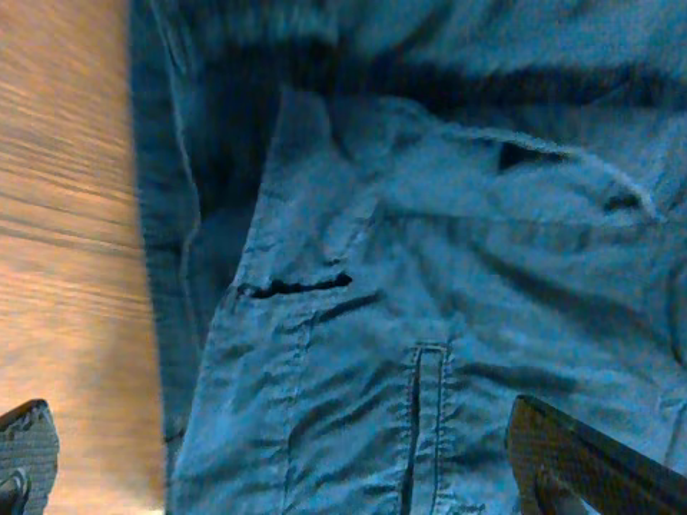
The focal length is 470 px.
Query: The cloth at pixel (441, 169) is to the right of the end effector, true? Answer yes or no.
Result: Yes.
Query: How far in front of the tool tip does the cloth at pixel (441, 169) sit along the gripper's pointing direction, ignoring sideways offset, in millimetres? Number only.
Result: 101
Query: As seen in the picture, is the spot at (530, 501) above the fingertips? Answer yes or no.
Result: No.
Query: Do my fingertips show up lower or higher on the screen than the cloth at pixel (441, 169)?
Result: Lower.
